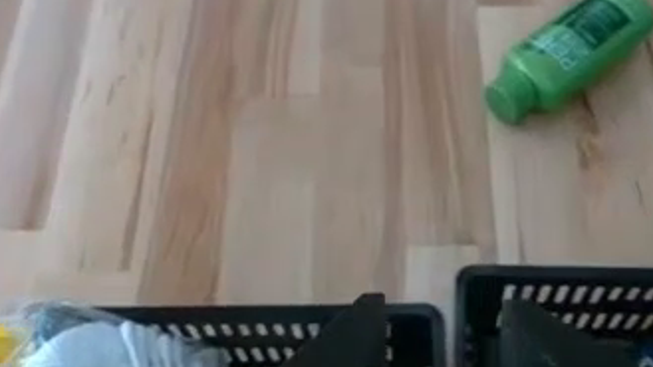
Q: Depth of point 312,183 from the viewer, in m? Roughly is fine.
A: Its depth is about 0.33m.
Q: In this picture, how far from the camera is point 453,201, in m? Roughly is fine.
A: Point 453,201 sits about 0.31m away.
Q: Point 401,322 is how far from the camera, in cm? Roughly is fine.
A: 24cm.
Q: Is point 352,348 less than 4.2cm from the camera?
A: no
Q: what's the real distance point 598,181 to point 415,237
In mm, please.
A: About 95mm.
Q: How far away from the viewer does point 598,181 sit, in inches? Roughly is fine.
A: Depth: 12in.
